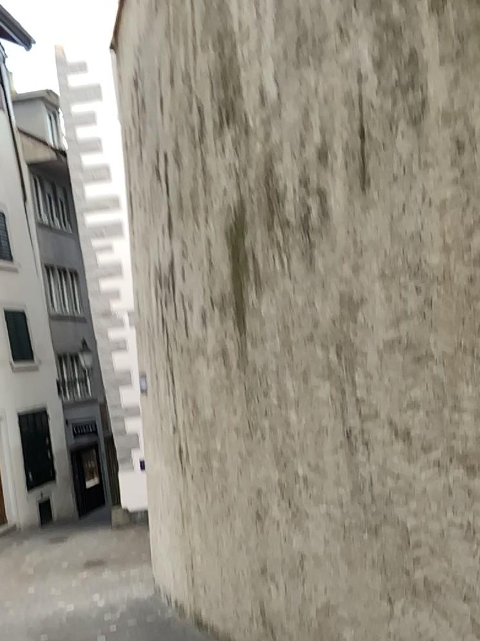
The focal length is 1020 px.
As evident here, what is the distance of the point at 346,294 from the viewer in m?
4.29

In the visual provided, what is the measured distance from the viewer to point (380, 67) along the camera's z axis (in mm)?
3680

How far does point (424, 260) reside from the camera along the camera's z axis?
11.1 feet

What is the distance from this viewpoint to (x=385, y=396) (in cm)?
390

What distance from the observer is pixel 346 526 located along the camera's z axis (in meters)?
4.49

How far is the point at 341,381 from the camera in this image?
4.45 metres

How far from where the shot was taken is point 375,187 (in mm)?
3803
